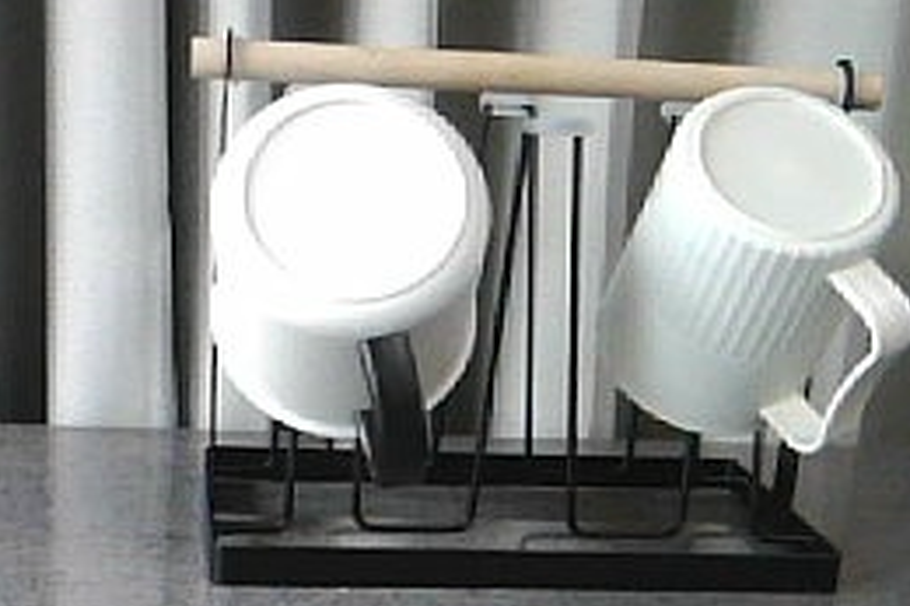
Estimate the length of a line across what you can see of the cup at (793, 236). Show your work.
True span ≈ 11.9 cm
Edges: (703, 437), (847, 118)
Span in the image = √((847 − 703)² + (437 − 118)²) = 350 px
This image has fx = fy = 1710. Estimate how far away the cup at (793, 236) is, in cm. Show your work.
Distance from the camera = focal length × true span / span in the image = 1710 × 11.9 / 350 = 58.1 cm
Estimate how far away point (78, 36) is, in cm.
72.2
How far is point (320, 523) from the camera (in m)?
0.65
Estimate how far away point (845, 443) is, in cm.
83.4
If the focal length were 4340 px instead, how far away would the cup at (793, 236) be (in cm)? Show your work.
Distance from the camera = focal length × true span / span in the image = 4340 × 11.9 / 350 = 147.6 cm
